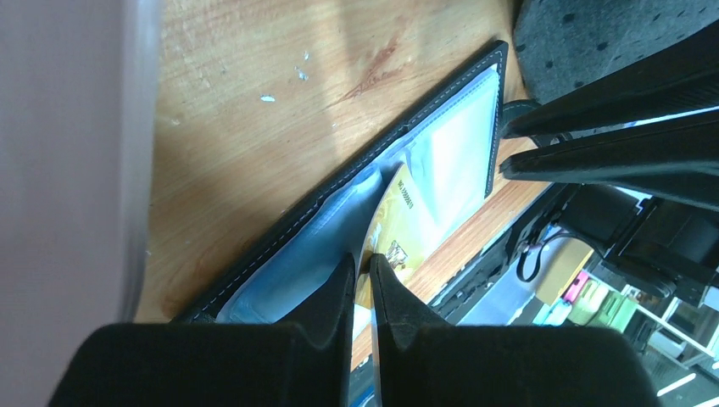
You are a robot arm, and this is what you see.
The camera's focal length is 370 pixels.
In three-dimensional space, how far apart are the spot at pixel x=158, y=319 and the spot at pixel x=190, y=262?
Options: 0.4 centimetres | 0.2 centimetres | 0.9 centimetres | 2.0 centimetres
2.0 centimetres
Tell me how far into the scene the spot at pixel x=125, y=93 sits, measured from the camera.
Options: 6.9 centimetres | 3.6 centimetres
6.9 centimetres
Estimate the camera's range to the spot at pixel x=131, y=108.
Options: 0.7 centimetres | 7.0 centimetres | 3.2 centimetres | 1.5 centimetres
7.0 centimetres
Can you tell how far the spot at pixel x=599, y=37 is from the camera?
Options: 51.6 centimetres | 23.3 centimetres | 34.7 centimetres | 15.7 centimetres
15.7 centimetres
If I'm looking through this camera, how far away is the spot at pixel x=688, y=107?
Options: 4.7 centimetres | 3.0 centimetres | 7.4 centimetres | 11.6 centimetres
7.4 centimetres
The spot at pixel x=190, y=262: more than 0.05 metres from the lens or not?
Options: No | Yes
Yes
